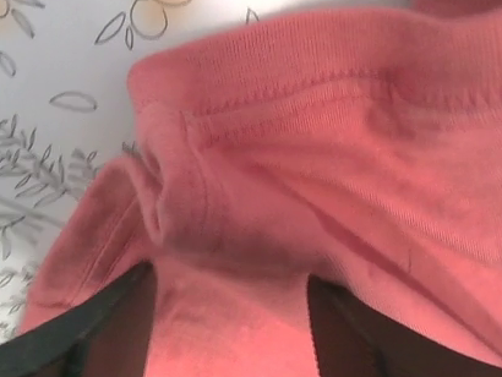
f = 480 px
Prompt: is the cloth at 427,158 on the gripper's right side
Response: yep

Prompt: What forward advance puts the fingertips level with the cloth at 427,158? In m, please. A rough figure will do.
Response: Roughly 0.02 meters.

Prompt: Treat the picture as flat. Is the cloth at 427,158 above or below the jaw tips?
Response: Above.

